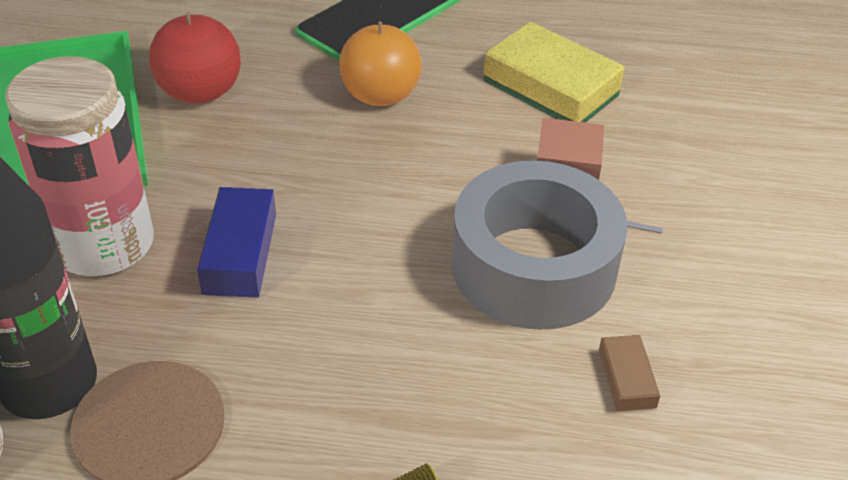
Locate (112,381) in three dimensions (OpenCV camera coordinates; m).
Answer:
(-0.193, 0.088, 0.648)

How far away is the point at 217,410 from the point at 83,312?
0.129m

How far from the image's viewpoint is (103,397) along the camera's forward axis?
0.639m

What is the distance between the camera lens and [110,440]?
24.29 inches

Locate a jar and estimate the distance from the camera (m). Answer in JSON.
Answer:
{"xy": [81, 162], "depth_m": 0.639}

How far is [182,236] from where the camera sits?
74.5cm

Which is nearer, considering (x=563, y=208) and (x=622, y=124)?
(x=563, y=208)

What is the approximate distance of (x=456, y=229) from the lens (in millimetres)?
690

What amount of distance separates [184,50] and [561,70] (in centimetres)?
29.9

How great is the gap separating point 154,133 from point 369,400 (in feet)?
1.027

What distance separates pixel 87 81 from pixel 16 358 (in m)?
0.174

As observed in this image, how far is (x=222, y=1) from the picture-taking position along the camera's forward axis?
96.2 cm

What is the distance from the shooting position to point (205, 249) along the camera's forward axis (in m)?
0.697

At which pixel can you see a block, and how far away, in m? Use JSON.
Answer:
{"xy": [237, 242], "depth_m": 0.702}

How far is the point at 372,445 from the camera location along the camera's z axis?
62.3 cm

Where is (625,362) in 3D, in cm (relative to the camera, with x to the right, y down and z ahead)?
(12.6, 7.7, 65.3)

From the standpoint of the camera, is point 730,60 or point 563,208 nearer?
point 563,208

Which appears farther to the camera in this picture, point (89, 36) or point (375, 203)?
point (89, 36)

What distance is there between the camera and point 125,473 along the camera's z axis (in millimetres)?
601
